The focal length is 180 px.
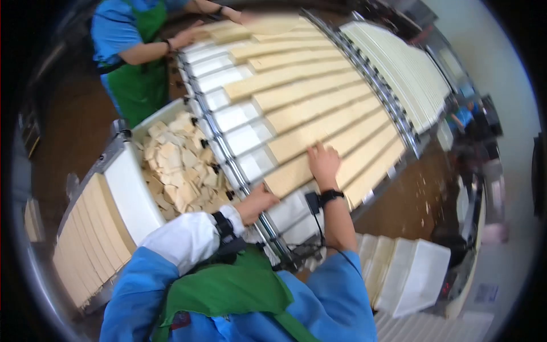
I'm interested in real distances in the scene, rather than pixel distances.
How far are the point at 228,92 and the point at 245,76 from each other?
0.108 meters

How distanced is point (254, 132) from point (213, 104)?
19.1cm

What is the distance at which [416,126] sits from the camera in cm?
97.8

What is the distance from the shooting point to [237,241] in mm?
381

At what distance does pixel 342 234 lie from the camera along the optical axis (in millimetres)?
400

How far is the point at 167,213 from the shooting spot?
0.624 m

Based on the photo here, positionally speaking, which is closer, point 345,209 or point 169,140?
point 345,209

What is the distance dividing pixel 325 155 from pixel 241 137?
0.284 m

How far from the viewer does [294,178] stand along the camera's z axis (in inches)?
21.66

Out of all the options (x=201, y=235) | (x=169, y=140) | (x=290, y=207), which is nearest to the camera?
(x=201, y=235)

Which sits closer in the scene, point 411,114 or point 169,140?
point 169,140

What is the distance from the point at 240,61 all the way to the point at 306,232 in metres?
0.715

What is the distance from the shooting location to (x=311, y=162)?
21.10 inches

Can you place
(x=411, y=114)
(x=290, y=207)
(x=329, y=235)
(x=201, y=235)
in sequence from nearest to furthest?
(x=201, y=235)
(x=329, y=235)
(x=290, y=207)
(x=411, y=114)

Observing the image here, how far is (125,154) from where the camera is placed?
47.0 cm

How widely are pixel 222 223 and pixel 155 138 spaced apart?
66.8cm

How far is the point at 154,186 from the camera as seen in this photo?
2.029 ft

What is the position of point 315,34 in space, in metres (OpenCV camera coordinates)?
(0.215, -0.859, 0.781)

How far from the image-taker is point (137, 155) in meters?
0.611

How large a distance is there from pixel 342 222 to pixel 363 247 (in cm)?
70.4

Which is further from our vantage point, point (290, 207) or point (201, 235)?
point (290, 207)

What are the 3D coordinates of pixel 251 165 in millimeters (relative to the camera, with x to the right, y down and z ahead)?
(-91, -38, 574)

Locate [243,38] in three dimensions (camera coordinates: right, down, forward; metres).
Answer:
(-0.170, -0.649, 0.620)
